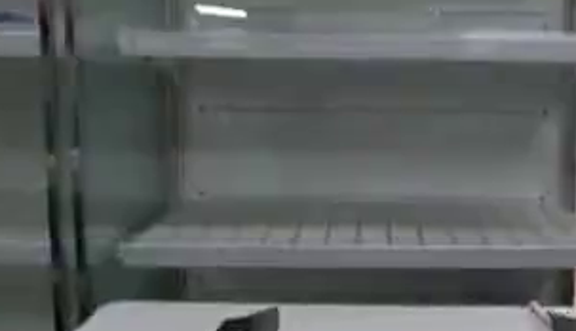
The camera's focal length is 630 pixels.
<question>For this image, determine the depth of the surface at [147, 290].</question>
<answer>1.32 metres</answer>
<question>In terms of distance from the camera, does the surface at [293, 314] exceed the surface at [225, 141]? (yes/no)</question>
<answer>no</answer>
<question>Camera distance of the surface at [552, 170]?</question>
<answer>1.38 metres</answer>
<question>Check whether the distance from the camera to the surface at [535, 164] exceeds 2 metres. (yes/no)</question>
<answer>no</answer>
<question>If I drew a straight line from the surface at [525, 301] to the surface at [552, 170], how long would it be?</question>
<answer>0.31 metres</answer>
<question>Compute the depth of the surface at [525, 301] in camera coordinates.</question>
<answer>1.40 metres</answer>
